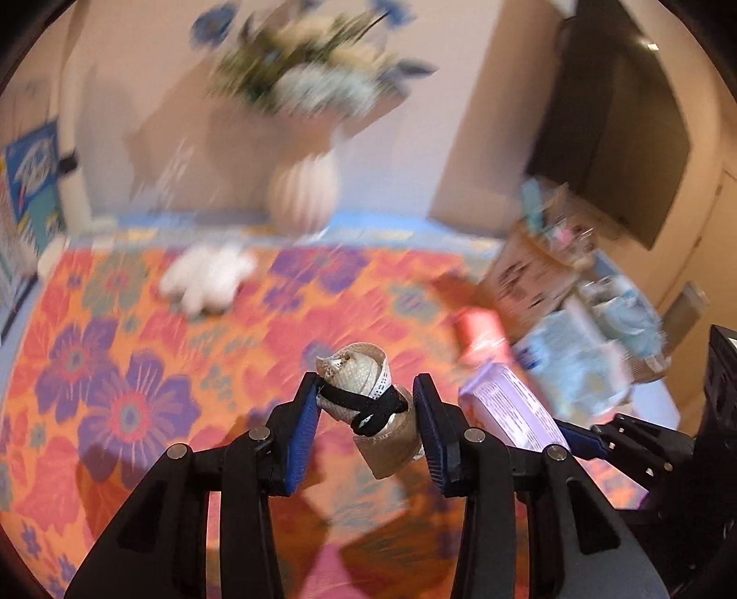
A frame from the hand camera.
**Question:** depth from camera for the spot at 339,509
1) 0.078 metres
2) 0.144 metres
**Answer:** 2

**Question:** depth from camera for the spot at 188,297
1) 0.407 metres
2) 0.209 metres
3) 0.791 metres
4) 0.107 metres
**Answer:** 2

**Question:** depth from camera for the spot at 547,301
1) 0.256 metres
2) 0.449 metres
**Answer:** 1

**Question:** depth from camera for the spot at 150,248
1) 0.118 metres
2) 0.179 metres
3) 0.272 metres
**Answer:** 3

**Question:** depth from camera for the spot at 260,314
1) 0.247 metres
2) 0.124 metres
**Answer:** 1

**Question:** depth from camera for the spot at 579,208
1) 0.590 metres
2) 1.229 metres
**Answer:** 1

